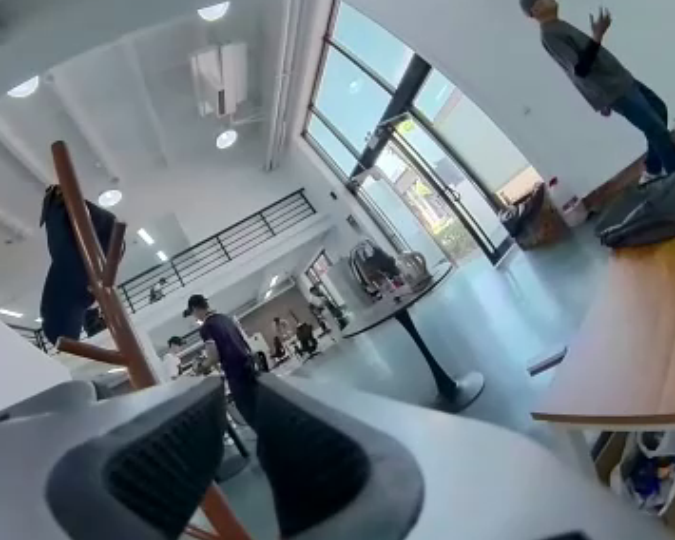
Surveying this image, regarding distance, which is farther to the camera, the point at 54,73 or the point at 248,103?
the point at 248,103

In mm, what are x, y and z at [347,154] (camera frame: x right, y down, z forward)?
(297, -2499, 6189)

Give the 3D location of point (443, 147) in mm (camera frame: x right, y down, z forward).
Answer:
(1659, -1751, 4207)

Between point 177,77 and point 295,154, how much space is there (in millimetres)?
3510

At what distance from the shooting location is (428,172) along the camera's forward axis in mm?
4158

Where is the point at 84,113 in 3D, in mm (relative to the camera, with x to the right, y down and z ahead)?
(-4522, -2956, 3457)

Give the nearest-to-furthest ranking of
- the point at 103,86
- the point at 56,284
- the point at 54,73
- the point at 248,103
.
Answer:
the point at 56,284
the point at 54,73
the point at 103,86
the point at 248,103

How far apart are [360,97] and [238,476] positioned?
5.81m

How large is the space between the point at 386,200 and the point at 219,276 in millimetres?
4048

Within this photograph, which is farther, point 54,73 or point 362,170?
point 362,170

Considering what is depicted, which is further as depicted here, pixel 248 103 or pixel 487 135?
pixel 248 103

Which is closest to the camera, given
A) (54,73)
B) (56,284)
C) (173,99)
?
(56,284)

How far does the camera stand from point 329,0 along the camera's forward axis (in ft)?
12.19

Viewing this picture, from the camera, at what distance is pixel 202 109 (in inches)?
196.05

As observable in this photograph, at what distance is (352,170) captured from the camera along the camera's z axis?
245.52 inches

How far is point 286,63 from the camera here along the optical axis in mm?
4687

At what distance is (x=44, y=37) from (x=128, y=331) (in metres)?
1.41

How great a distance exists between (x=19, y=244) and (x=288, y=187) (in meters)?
7.89

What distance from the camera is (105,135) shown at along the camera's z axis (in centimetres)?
420.1

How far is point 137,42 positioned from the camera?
307.3 centimetres

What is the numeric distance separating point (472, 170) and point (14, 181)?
883.0 centimetres

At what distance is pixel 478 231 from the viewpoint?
407.1cm

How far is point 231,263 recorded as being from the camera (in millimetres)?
6510
